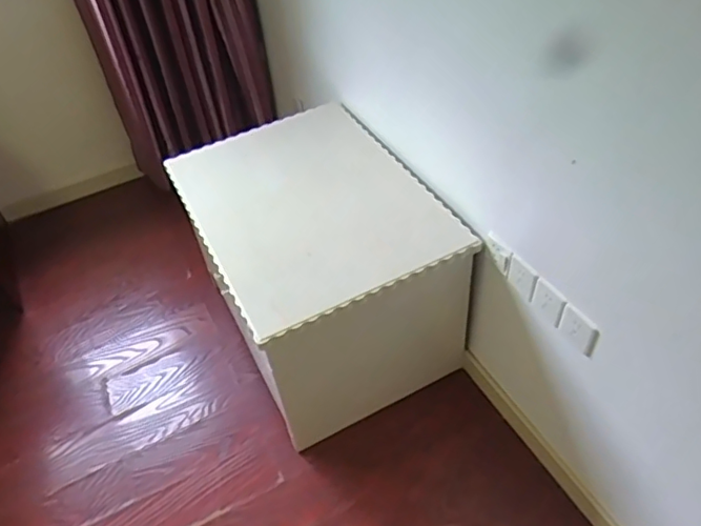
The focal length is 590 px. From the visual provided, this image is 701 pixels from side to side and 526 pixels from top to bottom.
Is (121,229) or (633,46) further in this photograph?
(121,229)

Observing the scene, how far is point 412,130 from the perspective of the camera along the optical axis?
169.7 centimetres

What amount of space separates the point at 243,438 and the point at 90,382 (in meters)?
0.599

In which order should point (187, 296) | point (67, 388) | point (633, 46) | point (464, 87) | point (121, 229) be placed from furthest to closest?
point (121, 229)
point (187, 296)
point (67, 388)
point (464, 87)
point (633, 46)

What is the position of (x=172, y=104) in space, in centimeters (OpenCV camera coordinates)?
(-70.6, -62.9, 233.0)

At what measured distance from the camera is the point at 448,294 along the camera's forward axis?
1563 millimetres

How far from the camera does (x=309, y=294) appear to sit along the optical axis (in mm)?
1629

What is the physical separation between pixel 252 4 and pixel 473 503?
1.877 meters

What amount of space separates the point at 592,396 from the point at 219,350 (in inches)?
45.17

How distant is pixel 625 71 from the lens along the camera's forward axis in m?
0.835

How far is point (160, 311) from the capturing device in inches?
81.66

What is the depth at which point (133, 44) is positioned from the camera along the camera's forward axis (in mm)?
2147

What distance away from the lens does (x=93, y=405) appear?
1.860 meters

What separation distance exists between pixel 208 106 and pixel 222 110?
0.058 meters

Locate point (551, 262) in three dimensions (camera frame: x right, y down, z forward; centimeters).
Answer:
(42.4, -0.1, 127.1)

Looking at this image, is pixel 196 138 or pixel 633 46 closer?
pixel 633 46

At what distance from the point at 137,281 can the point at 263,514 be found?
103.0 cm

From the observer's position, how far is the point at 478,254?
1.502m

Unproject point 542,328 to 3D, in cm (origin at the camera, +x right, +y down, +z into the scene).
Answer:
(44.5, 15.2, 139.3)

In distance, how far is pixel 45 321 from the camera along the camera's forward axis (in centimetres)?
211.6

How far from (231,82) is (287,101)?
0.240 meters

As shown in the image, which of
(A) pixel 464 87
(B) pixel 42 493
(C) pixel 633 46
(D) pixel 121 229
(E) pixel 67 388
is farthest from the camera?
(D) pixel 121 229

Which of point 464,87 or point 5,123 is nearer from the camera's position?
point 464,87
